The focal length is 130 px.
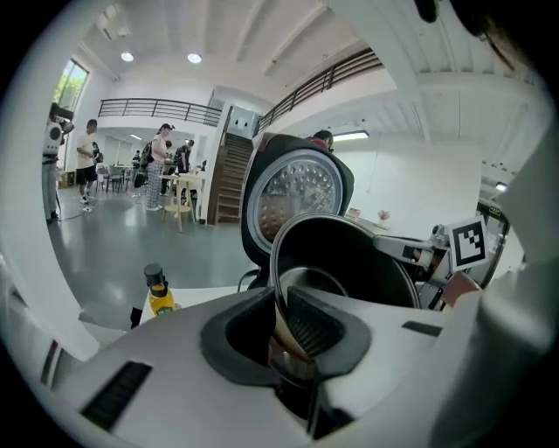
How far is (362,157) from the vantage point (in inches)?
94.17

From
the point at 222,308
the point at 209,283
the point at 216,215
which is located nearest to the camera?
the point at 222,308

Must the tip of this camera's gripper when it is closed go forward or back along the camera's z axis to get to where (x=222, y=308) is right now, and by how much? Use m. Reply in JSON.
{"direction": "back", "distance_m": 0.042}

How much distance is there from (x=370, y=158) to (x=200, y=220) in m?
3.433

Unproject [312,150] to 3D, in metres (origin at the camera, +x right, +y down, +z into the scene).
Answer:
(0.057, -0.128, 0.214)

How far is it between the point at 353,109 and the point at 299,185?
229.2cm

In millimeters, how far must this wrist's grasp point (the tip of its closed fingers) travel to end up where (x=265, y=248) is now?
163

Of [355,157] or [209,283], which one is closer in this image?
[209,283]

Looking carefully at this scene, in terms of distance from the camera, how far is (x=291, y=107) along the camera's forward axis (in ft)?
8.963

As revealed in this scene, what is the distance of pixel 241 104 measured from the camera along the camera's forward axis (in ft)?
13.561

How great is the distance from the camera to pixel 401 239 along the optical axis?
0.166m

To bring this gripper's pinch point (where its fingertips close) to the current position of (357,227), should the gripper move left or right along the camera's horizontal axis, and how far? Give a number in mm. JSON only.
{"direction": "right", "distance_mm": 116}

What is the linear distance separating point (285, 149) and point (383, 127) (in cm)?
304.3

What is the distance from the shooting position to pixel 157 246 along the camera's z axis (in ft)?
3.986

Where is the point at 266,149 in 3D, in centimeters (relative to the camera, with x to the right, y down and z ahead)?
(-1.9, -10.6, 17.5)

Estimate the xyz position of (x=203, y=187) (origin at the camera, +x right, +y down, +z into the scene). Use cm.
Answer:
(-125.2, -57.7, 193.9)

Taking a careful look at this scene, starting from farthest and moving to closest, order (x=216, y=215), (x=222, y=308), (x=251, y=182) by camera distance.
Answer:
(x=216, y=215), (x=251, y=182), (x=222, y=308)

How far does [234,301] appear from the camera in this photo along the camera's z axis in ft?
0.257

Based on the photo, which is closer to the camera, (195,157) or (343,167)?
(343,167)

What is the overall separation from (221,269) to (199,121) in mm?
5262

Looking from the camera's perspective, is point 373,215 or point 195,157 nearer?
point 373,215

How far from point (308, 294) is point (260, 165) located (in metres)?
0.175

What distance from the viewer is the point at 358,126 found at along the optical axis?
6.809 ft

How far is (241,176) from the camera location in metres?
3.276

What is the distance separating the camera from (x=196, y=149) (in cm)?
381.9

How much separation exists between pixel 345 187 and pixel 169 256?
5.444 ft

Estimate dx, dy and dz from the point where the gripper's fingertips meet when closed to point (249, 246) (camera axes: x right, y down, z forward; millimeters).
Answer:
(-65, -10, 131)
